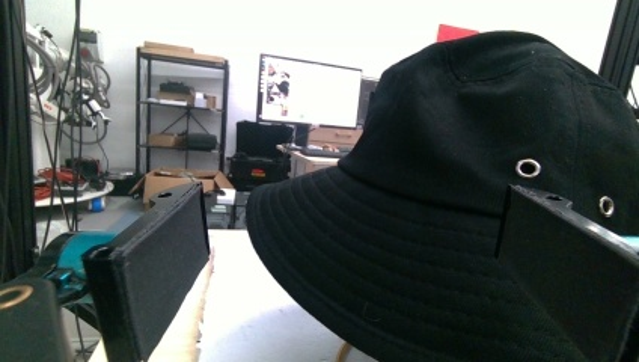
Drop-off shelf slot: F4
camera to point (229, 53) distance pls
310.7 cm
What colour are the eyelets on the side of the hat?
Silver
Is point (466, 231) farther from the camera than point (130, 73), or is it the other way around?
Point (130, 73)
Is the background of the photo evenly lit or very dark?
The background is brightly lit, with the wall looking almost pure white.
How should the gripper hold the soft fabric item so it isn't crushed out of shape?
Pinch the brim gently
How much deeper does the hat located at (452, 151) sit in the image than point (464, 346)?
3.7 cm
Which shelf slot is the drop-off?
F4
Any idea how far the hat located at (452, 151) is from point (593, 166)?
6.0 cm
